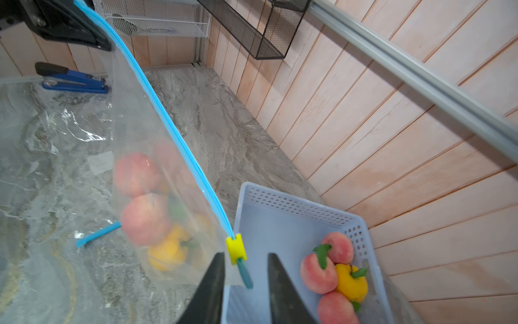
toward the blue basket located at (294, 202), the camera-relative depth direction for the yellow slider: farther
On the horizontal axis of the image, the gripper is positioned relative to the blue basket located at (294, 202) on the left.
